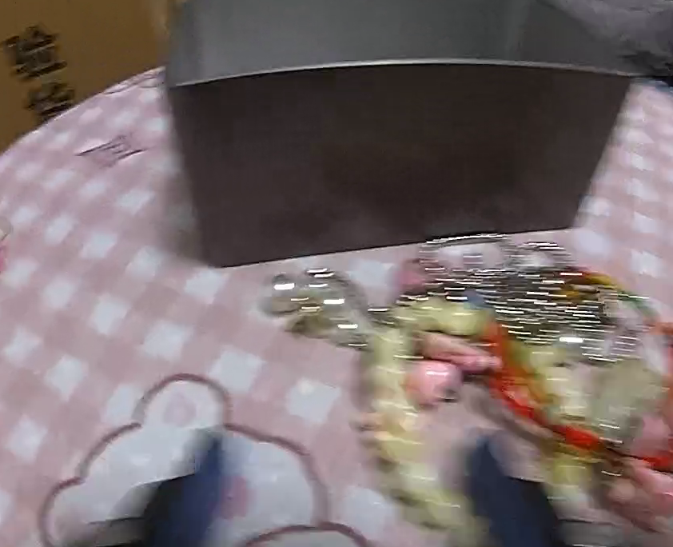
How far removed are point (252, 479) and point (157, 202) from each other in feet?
0.37

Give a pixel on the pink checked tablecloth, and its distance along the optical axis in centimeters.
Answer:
(29, 320), 14.5 centimeters

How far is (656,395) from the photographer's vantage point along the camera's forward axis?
0.395 feet

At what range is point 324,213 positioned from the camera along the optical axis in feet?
0.50

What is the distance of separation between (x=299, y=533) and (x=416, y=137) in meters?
0.11

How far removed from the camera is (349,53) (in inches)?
8.10

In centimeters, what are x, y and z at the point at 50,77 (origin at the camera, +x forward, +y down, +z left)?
(73.0, -36.1, 51.0)

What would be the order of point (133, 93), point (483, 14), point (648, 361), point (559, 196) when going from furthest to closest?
point (133, 93) → point (483, 14) → point (559, 196) → point (648, 361)

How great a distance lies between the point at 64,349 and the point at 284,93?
102 mm

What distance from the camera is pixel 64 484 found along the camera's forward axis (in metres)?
0.11

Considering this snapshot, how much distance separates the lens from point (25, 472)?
112 millimetres

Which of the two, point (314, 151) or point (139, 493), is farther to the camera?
point (314, 151)

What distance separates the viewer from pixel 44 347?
0.455 feet

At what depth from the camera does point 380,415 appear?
12.4 cm

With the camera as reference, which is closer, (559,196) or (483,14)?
(559,196)

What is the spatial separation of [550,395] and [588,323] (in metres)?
0.03

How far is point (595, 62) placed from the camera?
0.473 feet

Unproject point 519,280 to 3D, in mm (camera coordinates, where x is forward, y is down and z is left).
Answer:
(154, 1, -60)
